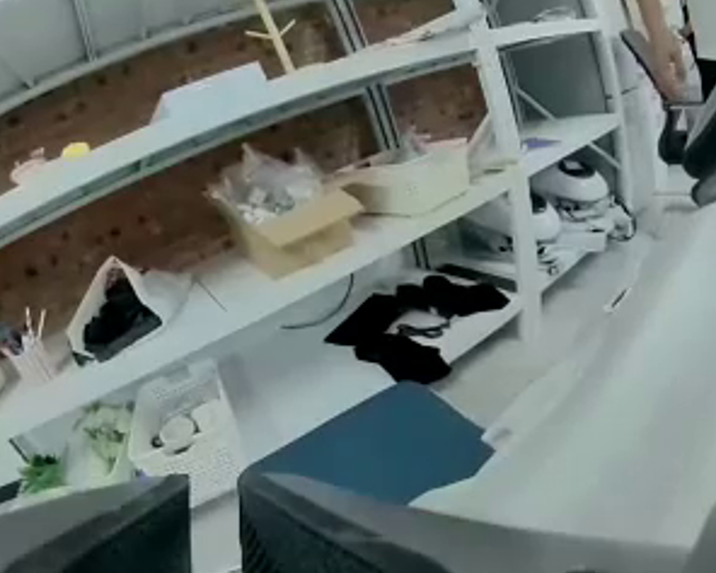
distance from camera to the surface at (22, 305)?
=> About 94.0 centimeters from the camera.
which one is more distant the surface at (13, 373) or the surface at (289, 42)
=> the surface at (289, 42)
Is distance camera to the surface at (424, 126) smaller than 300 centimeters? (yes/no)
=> Yes
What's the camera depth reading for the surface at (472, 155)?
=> Approximately 126.1 centimeters.
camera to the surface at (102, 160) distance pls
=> 54.8 centimeters or so.
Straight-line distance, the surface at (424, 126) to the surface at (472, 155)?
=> 63.7 centimeters
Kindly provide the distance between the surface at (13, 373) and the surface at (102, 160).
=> approx 72.9 centimeters
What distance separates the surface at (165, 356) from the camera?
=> Estimated at 69.4 centimeters.
